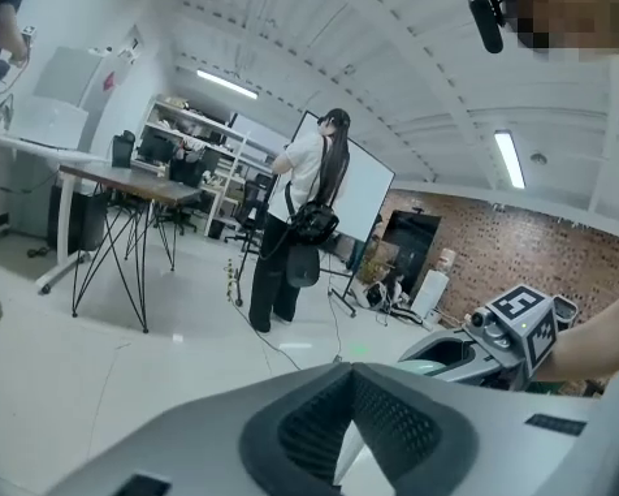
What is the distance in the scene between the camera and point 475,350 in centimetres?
15.7

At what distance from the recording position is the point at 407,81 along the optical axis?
6.764ft

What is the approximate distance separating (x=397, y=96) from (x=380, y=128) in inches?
36.66

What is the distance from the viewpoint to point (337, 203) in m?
2.13

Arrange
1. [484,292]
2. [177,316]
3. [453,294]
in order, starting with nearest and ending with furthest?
[177,316]
[484,292]
[453,294]

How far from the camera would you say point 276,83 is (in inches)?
138.81

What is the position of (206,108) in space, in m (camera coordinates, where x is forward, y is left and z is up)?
(4.860, 3.078, 3.910)

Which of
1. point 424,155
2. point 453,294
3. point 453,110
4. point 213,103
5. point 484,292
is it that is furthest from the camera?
point 213,103

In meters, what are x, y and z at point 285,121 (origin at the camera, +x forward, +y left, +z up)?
(4.638, 0.709, 3.191)

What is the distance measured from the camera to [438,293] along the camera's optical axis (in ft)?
10.64

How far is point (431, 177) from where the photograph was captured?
4.24 metres

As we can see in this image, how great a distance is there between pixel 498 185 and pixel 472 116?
1.86 m

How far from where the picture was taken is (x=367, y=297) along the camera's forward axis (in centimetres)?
288.6

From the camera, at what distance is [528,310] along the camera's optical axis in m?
0.13

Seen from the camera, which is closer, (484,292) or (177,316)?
(177,316)

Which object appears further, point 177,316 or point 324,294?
point 324,294

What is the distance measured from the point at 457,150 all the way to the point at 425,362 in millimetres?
4292

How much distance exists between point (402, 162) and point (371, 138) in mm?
999

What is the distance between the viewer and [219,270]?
2.31 m

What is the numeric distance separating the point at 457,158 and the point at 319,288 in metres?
3.75

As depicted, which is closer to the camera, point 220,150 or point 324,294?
point 324,294

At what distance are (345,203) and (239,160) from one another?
3.32 m

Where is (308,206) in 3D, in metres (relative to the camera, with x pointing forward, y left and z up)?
(1.243, 0.008, 0.263)
